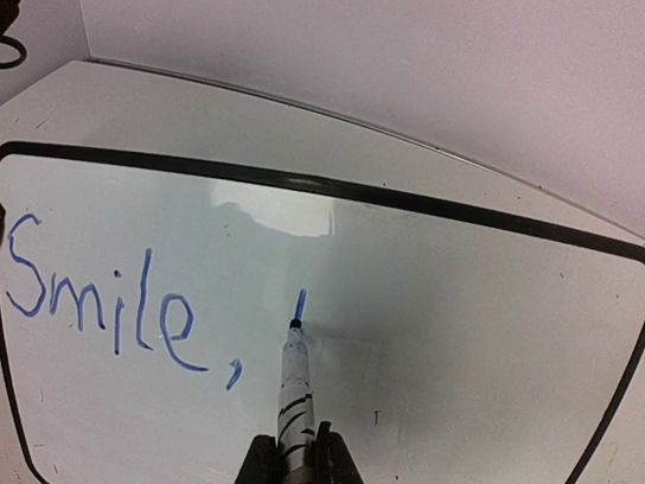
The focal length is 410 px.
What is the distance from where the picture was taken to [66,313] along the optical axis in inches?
6.04

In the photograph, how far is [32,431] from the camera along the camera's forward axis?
0.573ft

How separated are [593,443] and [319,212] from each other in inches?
6.27

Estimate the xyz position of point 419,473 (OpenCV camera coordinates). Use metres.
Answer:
(0.043, 0.099, 0.153)

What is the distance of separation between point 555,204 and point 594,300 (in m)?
0.39

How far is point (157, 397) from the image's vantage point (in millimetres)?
159

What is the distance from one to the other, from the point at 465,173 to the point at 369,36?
0.21 m

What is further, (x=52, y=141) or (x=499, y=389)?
(x=52, y=141)

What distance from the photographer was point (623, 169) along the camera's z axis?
1.442 feet

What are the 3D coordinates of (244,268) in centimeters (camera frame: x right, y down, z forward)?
(-2.7, 0.9, 14.3)

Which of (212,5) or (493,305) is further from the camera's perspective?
(212,5)

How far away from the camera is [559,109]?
435mm

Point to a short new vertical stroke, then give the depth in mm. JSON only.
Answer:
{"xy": [300, 305], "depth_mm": 143}

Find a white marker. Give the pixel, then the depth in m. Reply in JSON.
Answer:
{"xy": [294, 392], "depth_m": 0.112}

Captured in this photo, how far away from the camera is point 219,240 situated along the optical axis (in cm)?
14.1

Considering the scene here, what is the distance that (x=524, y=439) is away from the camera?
145mm

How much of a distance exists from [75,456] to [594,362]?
25.8 centimetres

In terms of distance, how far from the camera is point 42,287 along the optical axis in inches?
5.97

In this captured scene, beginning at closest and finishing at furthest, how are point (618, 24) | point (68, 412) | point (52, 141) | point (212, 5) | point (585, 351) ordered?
point (585, 351), point (68, 412), point (618, 24), point (52, 141), point (212, 5)
